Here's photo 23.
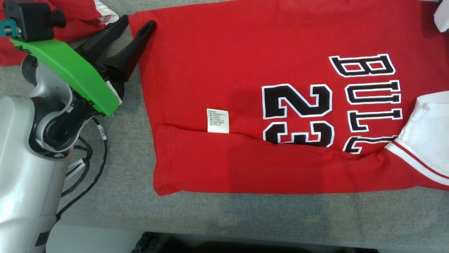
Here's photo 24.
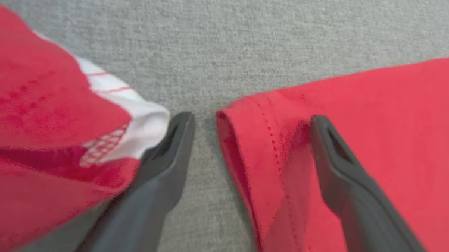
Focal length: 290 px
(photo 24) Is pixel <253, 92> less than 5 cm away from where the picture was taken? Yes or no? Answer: No.
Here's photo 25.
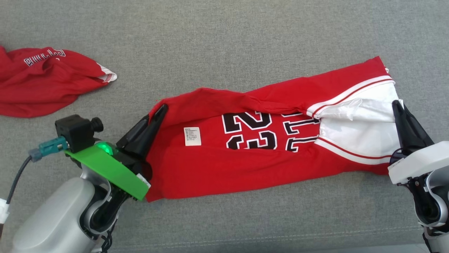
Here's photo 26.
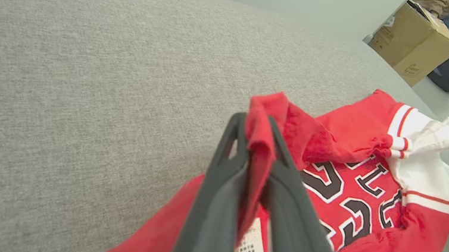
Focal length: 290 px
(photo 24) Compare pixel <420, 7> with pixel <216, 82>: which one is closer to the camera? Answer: Pixel <216, 82>.
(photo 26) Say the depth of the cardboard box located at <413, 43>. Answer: 104 cm.
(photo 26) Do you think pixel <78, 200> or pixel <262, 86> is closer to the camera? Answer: Pixel <78, 200>.
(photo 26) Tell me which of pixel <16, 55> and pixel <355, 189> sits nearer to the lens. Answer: Pixel <16, 55>.
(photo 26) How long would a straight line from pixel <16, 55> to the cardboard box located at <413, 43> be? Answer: 123 cm.
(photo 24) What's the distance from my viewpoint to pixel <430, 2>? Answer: 19 cm.
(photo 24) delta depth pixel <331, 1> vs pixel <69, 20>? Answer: 5 cm.
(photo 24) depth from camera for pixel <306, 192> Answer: 11 cm.
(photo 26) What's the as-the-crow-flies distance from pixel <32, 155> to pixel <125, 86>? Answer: 7 cm.
